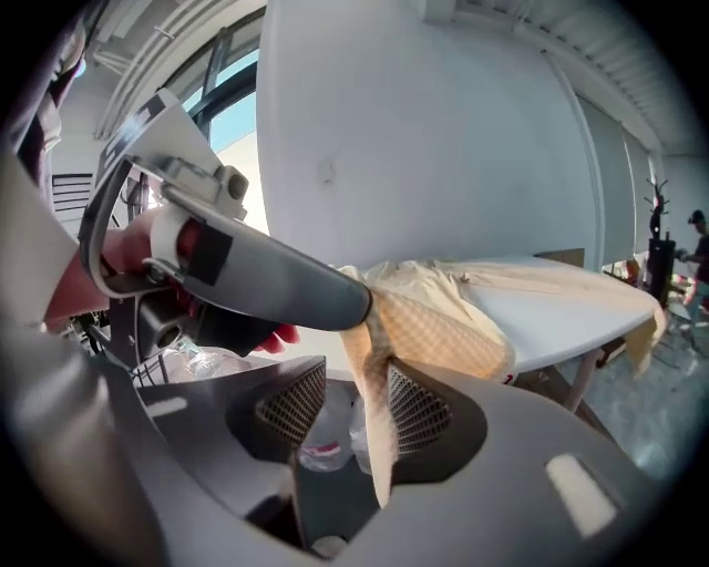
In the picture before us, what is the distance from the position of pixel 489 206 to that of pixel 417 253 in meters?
0.452

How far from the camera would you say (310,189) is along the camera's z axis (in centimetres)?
76.5

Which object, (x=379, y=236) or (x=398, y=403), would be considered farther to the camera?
(x=379, y=236)

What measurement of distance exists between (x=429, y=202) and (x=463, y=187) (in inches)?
7.74

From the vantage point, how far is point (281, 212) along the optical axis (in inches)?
31.73

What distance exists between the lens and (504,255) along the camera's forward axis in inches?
27.78

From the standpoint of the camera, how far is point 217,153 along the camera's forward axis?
1077 millimetres

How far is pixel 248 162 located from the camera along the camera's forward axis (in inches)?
41.71

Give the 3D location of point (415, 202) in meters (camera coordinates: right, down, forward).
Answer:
(0.288, -0.354, 0.716)

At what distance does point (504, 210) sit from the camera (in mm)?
654

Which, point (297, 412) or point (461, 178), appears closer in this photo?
point (297, 412)

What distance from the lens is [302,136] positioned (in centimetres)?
69.5

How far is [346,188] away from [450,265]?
573 mm

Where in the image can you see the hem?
[370, 375]

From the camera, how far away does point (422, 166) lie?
2.195 ft

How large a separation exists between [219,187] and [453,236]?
872mm

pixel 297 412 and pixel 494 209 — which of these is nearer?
pixel 297 412

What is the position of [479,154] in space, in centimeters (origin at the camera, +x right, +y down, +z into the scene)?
(62.4, -61.7, 60.4)
